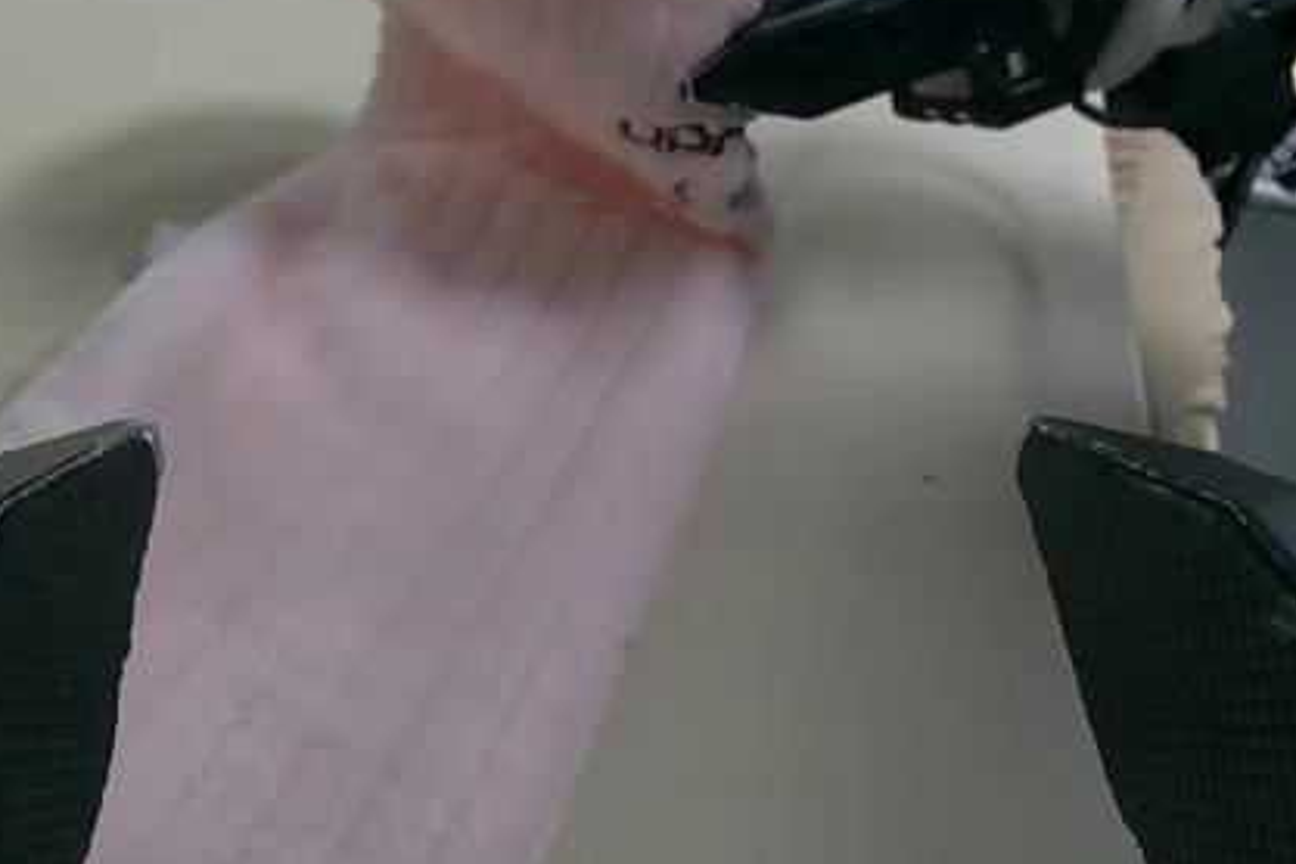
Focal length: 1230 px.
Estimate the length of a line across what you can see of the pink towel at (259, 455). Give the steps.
Real span ~ 12.4 cm
Edge pixels: (50, 370), (640, 609)
Span in pixels = sqrt((640 - 50)**2 + (609 - 370)**2) = 637 px
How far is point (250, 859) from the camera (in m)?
0.179
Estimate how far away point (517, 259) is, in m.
0.305
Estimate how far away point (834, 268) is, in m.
0.360
